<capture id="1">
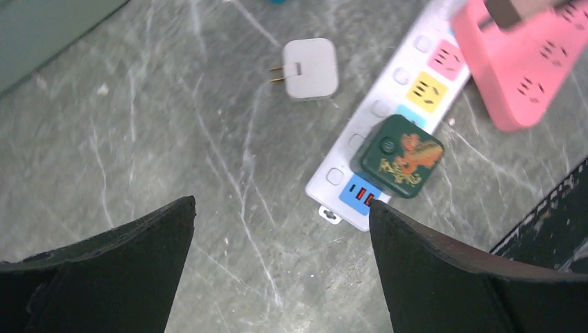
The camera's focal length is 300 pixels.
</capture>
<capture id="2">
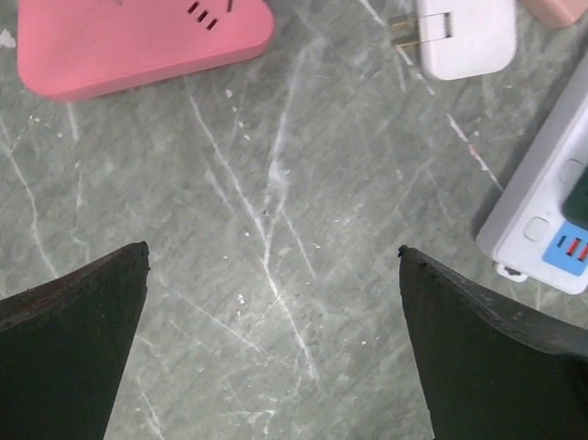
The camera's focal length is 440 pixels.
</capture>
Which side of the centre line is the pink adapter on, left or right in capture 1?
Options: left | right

right

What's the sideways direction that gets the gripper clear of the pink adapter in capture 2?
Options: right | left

right

